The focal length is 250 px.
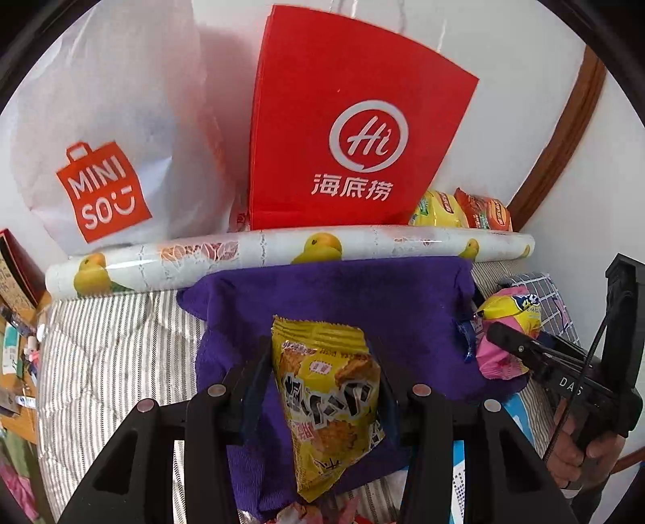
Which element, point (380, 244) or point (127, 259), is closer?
point (127, 259)

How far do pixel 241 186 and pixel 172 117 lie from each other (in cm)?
15.7

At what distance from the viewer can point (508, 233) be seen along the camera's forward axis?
379 mm

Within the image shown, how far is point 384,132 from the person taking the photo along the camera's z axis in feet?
0.69

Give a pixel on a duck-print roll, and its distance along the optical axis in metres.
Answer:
(282, 254), 0.237 metres

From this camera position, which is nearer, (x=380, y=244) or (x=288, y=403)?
(x=288, y=403)

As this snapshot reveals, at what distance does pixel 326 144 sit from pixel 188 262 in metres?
0.17

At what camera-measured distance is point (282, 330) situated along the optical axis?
0.335 ft

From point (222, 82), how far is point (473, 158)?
0.47 metres

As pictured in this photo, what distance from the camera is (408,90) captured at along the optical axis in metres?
0.17

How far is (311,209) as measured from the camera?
0.28 metres

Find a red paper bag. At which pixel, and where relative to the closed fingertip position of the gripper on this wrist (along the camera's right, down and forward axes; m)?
(351, 133), offset (0.033, -0.176, 0.077)

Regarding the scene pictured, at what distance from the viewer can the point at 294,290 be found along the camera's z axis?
253 mm

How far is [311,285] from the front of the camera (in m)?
0.26

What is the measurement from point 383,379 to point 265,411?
145 mm

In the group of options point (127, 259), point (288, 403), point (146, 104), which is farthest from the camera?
point (127, 259)

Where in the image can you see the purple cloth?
(343, 294)

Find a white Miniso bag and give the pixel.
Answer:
(105, 141)

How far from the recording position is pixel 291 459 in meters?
0.16

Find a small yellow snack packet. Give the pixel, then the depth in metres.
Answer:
(329, 395), 0.073 metres

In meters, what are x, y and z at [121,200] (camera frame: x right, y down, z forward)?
(-0.175, -0.071, 0.161)

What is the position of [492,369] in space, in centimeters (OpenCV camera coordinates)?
(14.7, 7.5, 16.0)
